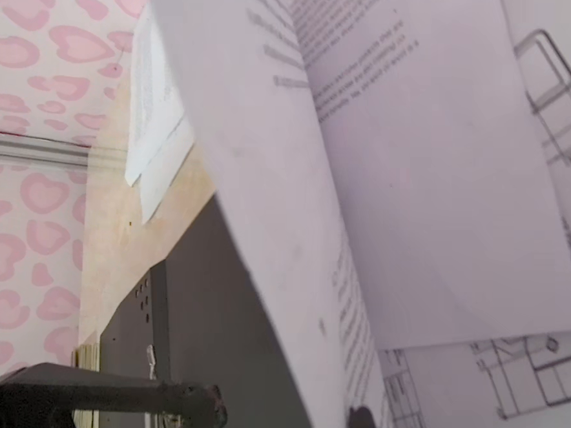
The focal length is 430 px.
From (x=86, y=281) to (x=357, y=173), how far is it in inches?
24.63

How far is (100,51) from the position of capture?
0.623 metres

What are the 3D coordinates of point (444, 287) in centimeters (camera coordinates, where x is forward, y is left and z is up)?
(14.1, -5.4, -2.3)

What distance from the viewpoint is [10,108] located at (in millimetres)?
738

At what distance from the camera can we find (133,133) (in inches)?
20.58

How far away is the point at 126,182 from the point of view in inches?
21.34

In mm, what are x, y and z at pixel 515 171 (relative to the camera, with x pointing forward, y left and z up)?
(121, -69, 12)

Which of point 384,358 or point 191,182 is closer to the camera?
point 384,358

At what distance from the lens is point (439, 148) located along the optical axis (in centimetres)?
14.6

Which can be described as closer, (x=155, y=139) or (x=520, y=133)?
(x=520, y=133)

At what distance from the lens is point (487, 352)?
0.127 meters

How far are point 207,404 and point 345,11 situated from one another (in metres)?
0.169

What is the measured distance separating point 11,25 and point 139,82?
7.69 inches

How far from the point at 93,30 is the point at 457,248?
1.926 feet

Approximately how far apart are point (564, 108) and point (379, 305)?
0.093 metres

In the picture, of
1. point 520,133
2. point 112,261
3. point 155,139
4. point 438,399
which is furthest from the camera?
point 112,261

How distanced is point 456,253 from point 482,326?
2.3 cm

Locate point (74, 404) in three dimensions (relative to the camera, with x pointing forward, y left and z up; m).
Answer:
(0.176, 0.075, -0.065)

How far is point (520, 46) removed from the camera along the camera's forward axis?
121 mm

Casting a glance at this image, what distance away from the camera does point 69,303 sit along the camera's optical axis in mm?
810

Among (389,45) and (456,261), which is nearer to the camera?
(456,261)

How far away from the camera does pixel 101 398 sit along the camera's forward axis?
6.83 inches

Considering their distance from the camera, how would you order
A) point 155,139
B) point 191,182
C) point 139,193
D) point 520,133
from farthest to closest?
point 139,193
point 155,139
point 191,182
point 520,133
